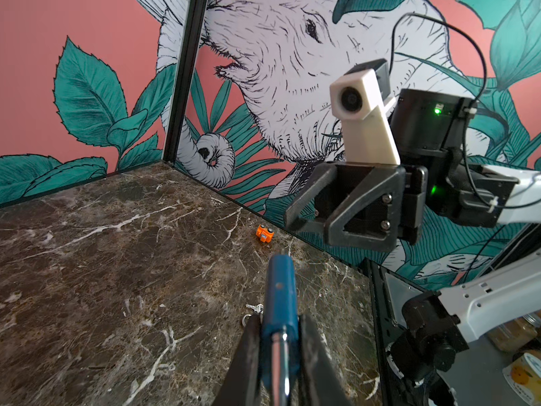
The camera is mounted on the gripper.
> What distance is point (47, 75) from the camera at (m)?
0.417 m
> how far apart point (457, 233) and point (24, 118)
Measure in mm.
999 mm
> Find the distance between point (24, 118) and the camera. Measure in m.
0.415 m
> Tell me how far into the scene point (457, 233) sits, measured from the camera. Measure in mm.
614 mm
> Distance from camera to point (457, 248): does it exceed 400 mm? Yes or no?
yes
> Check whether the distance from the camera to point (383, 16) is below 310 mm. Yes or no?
no
